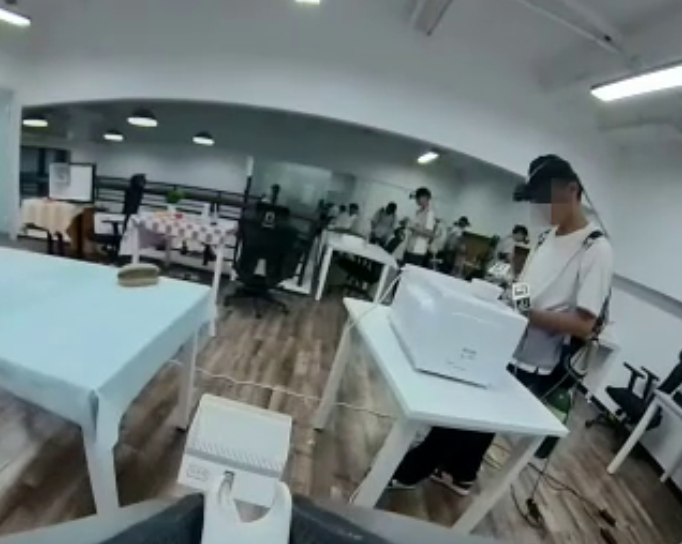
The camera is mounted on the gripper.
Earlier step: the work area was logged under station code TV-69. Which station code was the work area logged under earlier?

The work area was logged under station code TV-69.

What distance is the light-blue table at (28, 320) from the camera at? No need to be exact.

2 feet.

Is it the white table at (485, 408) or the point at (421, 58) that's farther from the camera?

The point at (421, 58).

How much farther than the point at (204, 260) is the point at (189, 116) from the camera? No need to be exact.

2 feet.

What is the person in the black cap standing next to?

A white table

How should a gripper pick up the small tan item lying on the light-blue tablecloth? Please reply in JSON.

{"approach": "from above", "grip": "gently across its narrower sides", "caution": "avoid pinching or dragging the cloth"}

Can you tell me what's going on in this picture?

In a bright room with a wood-look floor, a person in a cap and white shirt stands at a table with a bulky white object on it, while other people work among tables and office chairs in the background.

